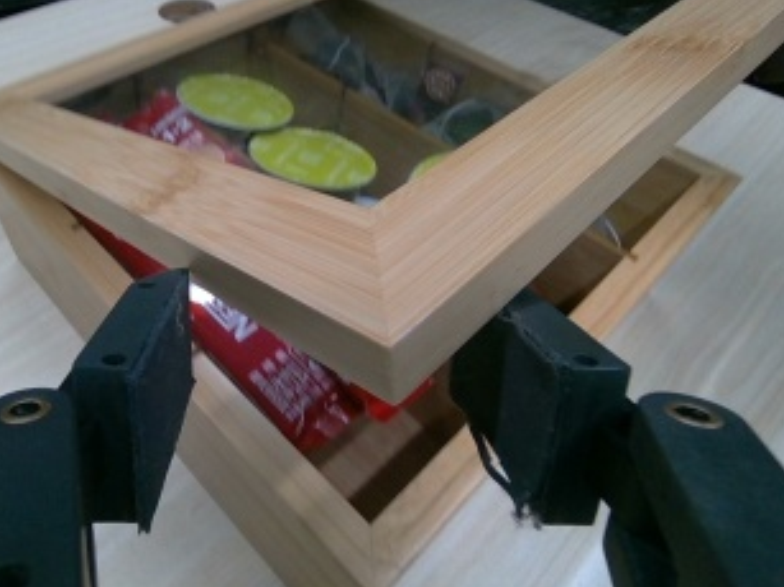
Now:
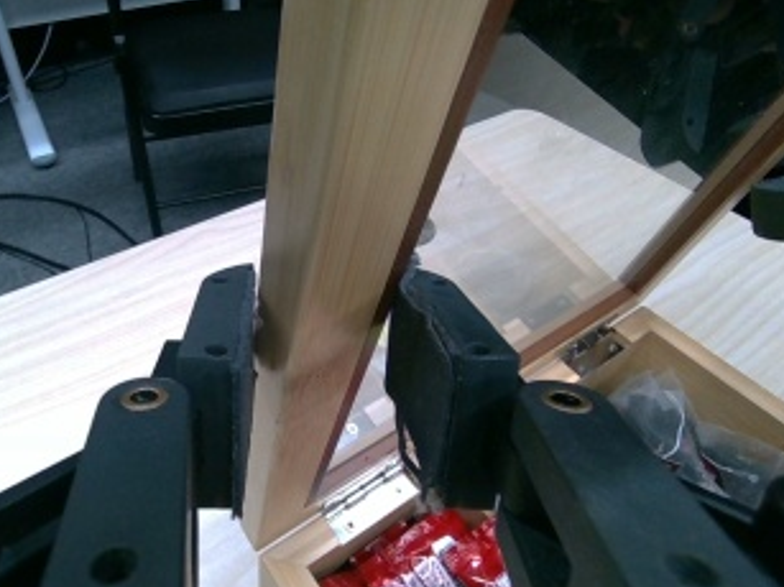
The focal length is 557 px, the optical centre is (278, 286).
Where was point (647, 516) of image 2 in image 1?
on the gripper
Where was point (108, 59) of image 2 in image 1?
out of view
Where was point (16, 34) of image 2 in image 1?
out of view
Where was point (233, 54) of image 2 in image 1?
out of view
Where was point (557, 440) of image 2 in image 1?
on the gripper
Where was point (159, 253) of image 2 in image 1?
out of view
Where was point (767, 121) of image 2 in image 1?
out of view
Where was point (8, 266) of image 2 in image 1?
out of view
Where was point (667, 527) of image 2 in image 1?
on the gripper
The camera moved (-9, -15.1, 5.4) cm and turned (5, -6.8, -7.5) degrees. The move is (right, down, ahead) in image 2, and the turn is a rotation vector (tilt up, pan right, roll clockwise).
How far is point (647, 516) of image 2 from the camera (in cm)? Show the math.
Match in image 1: it moves with the camera, so can't triangulate
Depth by eye ~ 5.2 cm
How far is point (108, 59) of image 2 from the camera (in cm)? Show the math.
Match in image 1: out of view, so can't triangulate
Depth by eye ~ 208.8 cm
